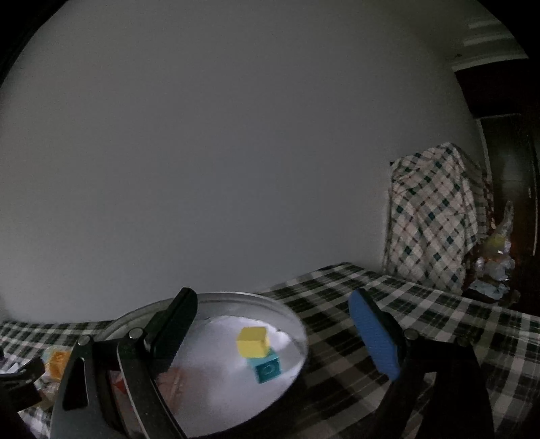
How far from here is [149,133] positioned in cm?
31.9

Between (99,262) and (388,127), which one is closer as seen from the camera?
(99,262)

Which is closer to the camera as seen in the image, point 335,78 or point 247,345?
point 247,345

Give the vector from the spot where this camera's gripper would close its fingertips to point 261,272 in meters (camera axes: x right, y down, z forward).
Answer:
(-0.026, 0.054, 0.320)

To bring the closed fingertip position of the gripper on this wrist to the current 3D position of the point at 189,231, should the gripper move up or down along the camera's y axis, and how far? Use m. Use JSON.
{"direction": "up", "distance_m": 0.035}

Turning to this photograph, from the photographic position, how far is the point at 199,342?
262mm

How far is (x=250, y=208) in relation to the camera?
0.42m

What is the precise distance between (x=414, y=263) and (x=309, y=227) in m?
0.35

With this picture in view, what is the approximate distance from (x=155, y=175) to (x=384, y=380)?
0.47 m

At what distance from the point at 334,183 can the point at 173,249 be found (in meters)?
0.40

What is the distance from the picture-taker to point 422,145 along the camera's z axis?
700 mm

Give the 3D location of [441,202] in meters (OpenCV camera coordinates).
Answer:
(0.547, -0.092, 0.506)

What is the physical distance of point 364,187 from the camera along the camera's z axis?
0.55 m

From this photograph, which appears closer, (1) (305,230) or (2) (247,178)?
(2) (247,178)

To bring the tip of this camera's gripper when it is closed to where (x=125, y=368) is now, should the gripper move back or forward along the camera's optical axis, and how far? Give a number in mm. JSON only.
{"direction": "back", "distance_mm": 85}

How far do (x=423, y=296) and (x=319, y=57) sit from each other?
0.65m

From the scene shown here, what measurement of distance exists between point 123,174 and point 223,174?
20.3cm

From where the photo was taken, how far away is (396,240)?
57.1 centimetres

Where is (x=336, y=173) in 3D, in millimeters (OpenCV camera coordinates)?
(164, -146, 504)

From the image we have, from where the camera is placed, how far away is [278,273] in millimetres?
467

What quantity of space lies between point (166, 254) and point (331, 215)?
0.39 metres

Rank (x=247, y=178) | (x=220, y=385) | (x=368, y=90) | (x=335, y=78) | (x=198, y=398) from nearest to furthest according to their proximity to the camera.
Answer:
(x=198, y=398) < (x=220, y=385) < (x=247, y=178) < (x=335, y=78) < (x=368, y=90)

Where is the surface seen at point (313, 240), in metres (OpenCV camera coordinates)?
(0.099, 0.024, 0.495)

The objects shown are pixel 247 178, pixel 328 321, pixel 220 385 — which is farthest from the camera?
pixel 247 178

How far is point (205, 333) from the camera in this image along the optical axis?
283 mm

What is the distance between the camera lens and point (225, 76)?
13.90 inches

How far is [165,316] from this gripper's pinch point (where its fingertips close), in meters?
0.07
